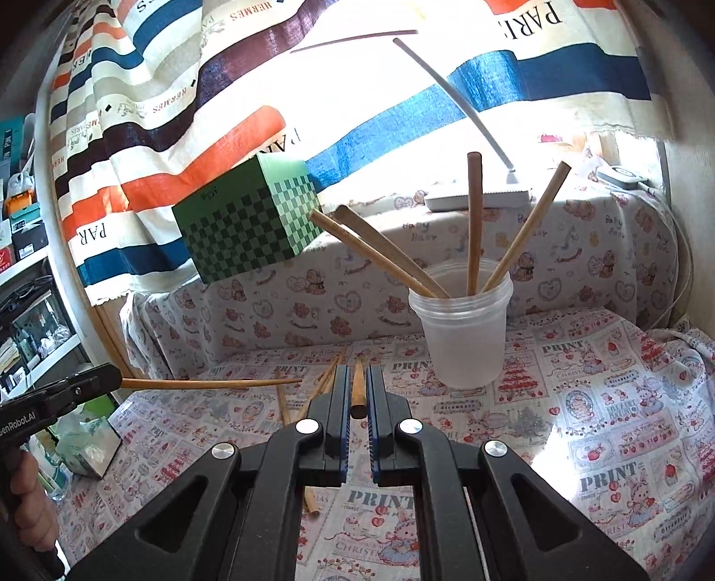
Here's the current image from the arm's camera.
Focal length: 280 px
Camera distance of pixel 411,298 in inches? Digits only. 9.5
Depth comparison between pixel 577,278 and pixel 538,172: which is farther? pixel 538,172
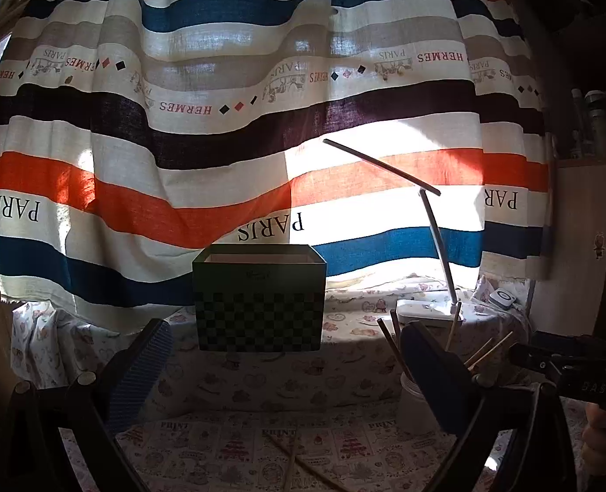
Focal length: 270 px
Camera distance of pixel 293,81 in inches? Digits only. 13.6
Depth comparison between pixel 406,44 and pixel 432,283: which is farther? pixel 432,283
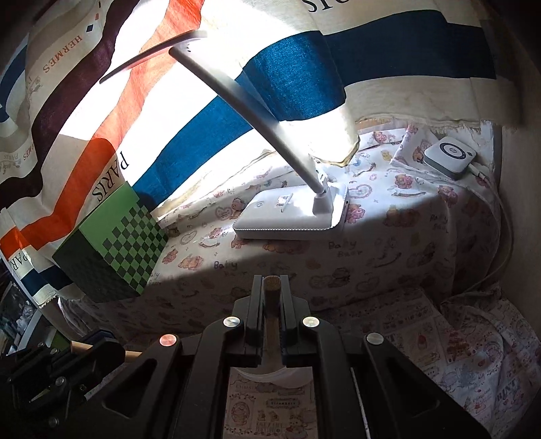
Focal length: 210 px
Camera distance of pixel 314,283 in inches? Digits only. 9.8
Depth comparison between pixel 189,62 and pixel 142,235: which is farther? pixel 142,235
